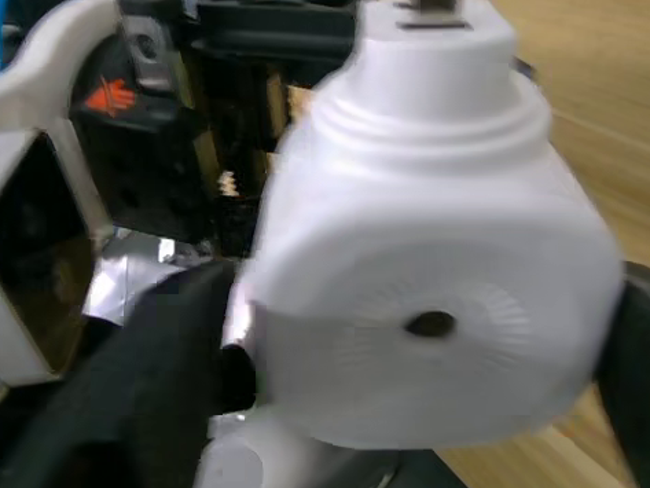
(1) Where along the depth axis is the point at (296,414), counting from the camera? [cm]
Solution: The point at (296,414) sits about 9.6 cm away.
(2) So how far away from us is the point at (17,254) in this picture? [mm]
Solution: Approximately 100 mm.
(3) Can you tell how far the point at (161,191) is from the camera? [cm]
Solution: Looks like 13.0 cm.
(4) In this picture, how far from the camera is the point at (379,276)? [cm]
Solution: Roughly 7.7 cm from the viewpoint.
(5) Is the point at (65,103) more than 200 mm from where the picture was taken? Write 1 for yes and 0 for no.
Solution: 0
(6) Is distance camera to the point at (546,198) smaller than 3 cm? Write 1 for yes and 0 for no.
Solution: 0
